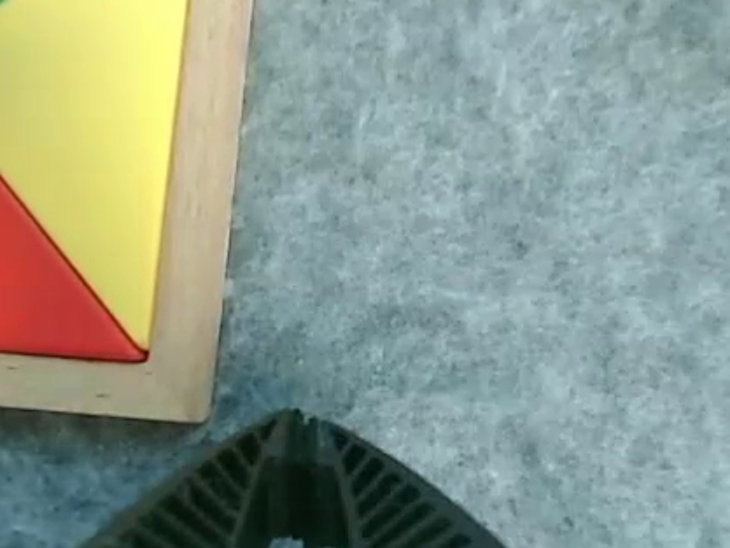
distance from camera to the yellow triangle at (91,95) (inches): 6
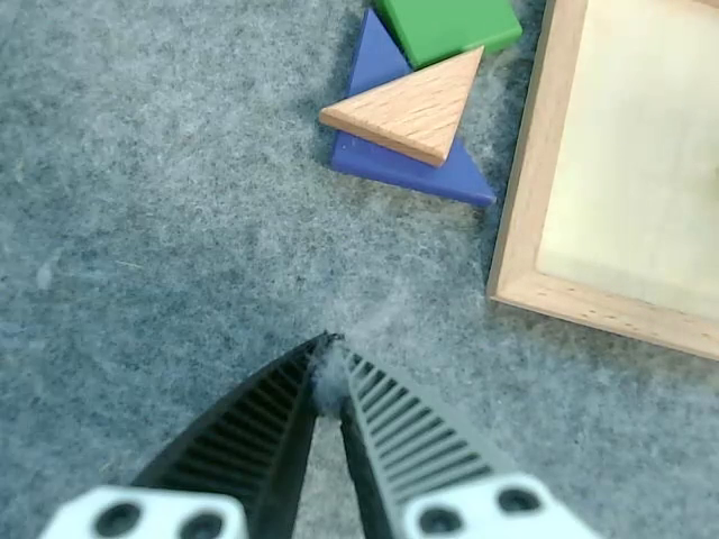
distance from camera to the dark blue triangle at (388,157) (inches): 5
